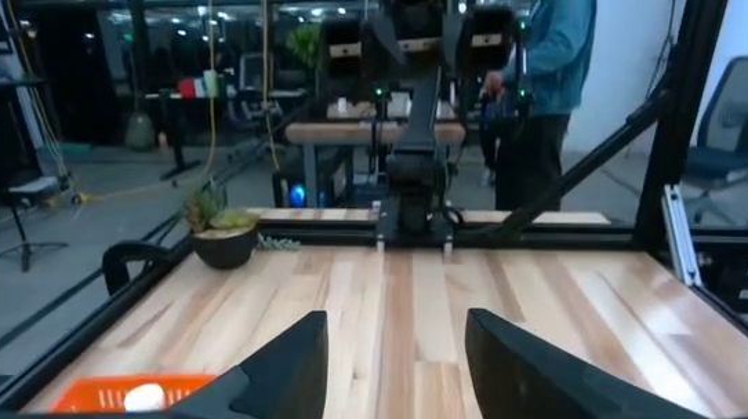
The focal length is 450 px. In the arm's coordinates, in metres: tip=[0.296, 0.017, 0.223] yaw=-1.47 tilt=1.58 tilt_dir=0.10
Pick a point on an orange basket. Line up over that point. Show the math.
Orange basket: at (95, 393)
Spot straight below the gripper: below the picture
Error right in the picture ≈ -0.228 m
Error up in the picture ≈ 0.202 m
Picture right, in the arm's axes = (cos(yaw), sin(yaw)) = (cos(-1.47), sin(-1.47)) = (0.101, -0.995)
Picture up, in the arm's axes = (-sin(yaw), cos(yaw)) = (0.995, 0.101)
Move = error right * picture right + error up * picture up = -0.228 * (0.101, -0.995) + 0.202 * (0.995, 0.101) = (0.178, 0.247) m
Goal = tip + move = (0.296, 0.017) + (0.178, 0.247) = (0.474, 0.264) m
Distance to move = sqrt(0.178^2 + 0.247^2) = 0.304 m
Lined up before the move (within 0.02 m)? 0.304 >= 0.02, so no
